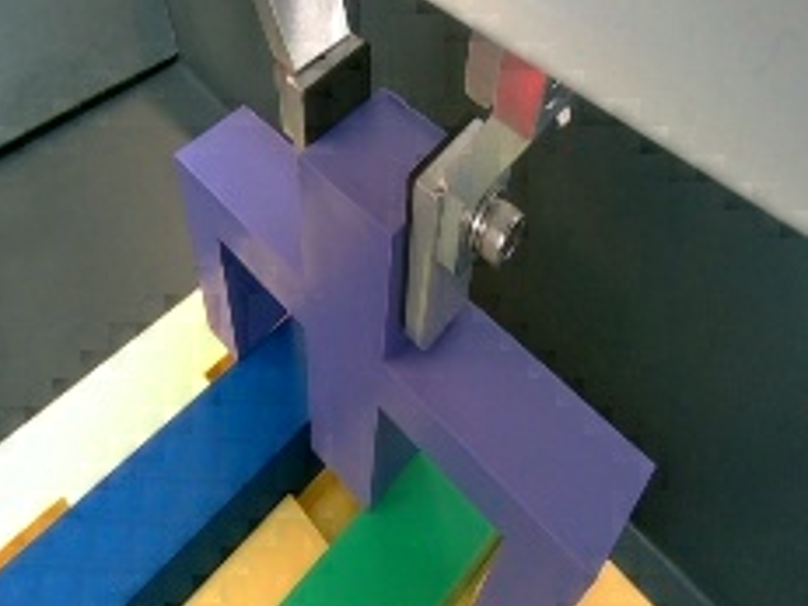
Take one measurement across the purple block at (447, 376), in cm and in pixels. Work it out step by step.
True span: about 15.8 cm
Endpoints: (235, 118), (600, 561)
Apparent span = sqrt((600 - 235)^2 + (561 - 118)^2) = 574 px
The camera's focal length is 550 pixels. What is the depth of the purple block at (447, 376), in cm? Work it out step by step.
Depth = focal length * true span / apparent span = 550 * 15.8 / 574 = 15.1 cm
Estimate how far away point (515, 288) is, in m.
0.30
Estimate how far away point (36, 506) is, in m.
0.22
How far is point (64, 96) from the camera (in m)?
0.41
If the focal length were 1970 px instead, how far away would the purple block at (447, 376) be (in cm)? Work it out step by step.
Depth = focal length * true span / apparent span = 1970 * 15.8 / 574 = 54.2 cm
